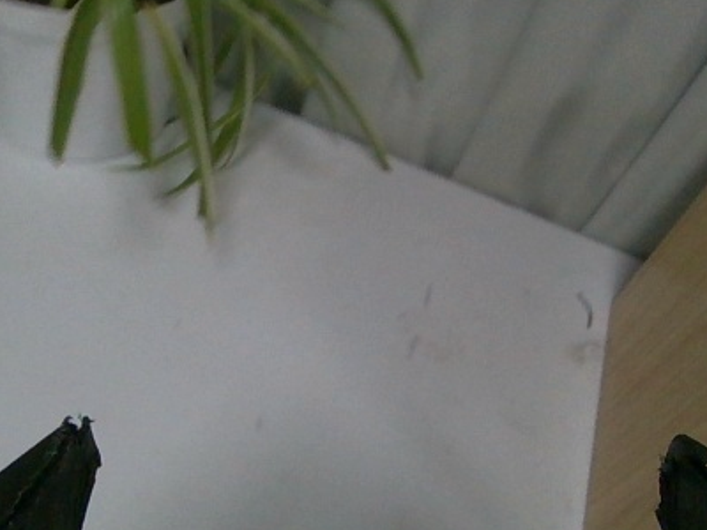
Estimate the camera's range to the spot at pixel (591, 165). Close to 0.559 m.
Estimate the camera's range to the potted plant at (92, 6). Close to 0.370 m.
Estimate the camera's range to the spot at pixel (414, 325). Close to 0.488 m.
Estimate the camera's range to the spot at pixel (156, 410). Close to 0.390 m.
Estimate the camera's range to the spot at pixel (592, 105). Close to 0.525 m.
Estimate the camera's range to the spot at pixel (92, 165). Close to 0.510 m.
